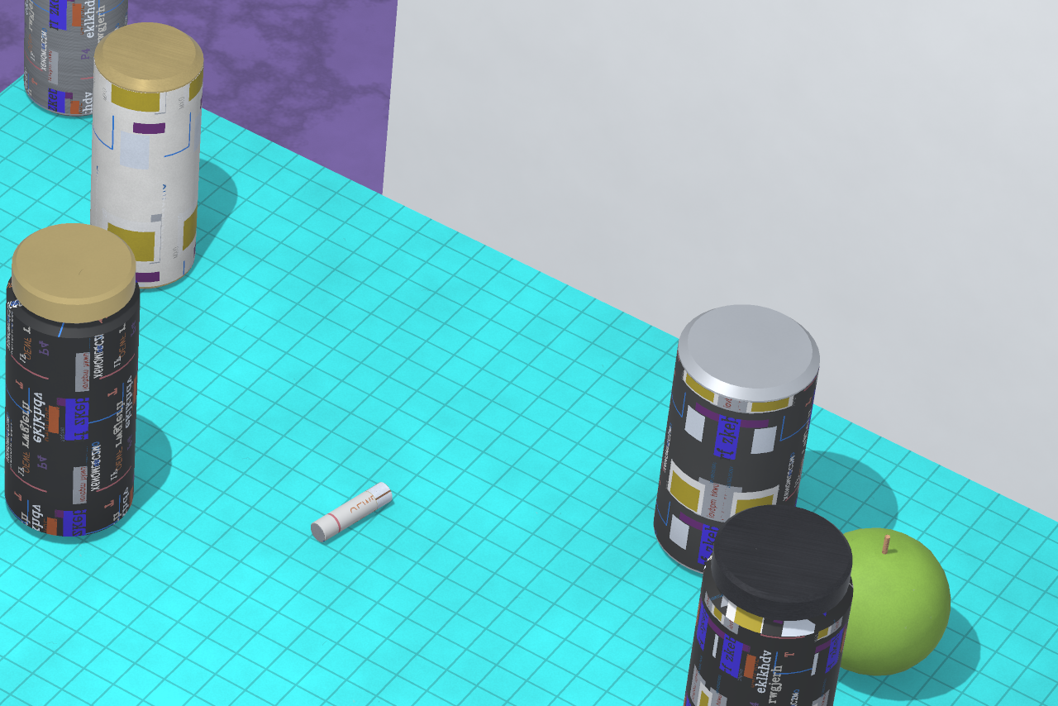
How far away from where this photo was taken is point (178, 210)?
7.438ft

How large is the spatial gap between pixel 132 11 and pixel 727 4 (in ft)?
4.092

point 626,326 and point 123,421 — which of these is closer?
point 123,421

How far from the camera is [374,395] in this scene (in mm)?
2254

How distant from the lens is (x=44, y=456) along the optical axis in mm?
2123

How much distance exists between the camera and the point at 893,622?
209.7cm

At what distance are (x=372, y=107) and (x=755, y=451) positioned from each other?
1.668m

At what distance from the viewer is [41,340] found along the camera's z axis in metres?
2.075

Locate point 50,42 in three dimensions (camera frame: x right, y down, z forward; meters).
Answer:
(-0.246, -0.159, 2.359)

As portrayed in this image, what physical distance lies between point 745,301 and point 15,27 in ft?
3.858

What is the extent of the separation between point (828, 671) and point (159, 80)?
1.505 feet

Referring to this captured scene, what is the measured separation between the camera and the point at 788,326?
83.91 inches

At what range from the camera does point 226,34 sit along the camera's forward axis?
380.8cm

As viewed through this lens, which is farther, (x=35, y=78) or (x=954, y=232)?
(x=954, y=232)

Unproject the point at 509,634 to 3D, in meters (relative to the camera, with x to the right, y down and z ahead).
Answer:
(-0.009, 0.131, 2.139)

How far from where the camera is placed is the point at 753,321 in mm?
2132

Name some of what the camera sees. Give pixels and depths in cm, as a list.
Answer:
- can [148, 146]: 223.1 cm

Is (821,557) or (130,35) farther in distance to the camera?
(130,35)
